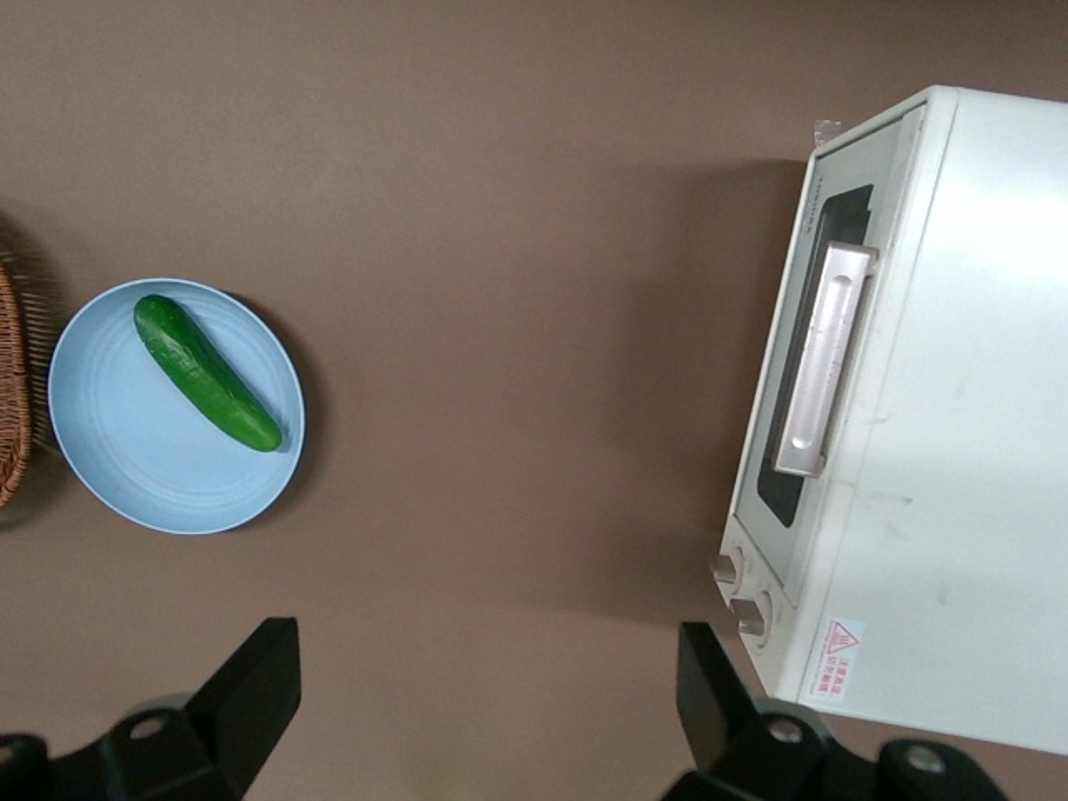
What is the position of the silver handle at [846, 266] in cm, measured from the camera along the axes x right, y down, z forward?
(17.0, -7.5, 35.6)
If the camera's axes are x right, y down, z forward, what are the coordinates of the cucumber relative to the camera, in cm?
(-30.9, -5.7, 53.0)
